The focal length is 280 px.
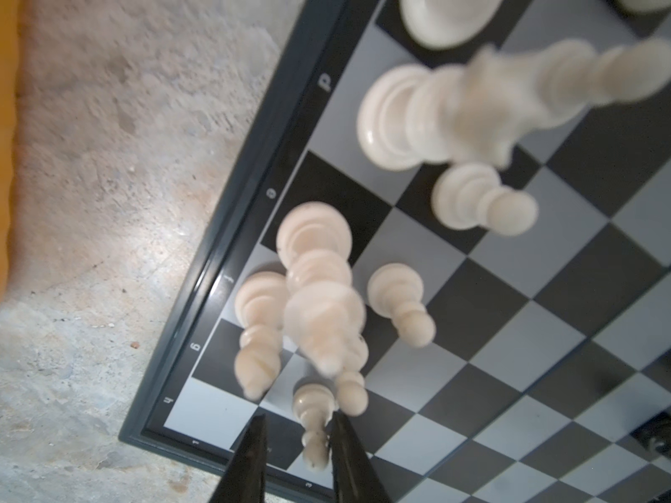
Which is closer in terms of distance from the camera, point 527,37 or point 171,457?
point 527,37

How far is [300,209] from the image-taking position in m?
0.073

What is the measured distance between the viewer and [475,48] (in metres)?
0.070

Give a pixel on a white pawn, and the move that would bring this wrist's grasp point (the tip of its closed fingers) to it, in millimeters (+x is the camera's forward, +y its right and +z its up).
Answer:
[315,431], offset (0, 7, 1)

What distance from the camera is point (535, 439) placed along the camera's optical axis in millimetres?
125

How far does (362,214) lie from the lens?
0.263 ft

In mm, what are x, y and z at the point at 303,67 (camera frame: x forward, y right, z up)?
(66, -8, 39)

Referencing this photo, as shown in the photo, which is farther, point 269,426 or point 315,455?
point 269,426

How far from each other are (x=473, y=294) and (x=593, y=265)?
0.035 meters

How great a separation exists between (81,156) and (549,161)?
0.445 feet

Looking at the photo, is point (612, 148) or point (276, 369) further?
point (612, 148)

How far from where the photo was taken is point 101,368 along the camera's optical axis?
110mm

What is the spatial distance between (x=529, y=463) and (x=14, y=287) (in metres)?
0.224

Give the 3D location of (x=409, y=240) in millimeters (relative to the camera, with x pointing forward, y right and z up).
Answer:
(85, 20, 2)

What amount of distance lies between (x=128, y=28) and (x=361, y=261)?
89mm

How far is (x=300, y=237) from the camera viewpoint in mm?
71

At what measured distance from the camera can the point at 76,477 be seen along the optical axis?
132mm

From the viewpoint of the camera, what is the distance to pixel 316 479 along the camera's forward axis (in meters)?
0.120
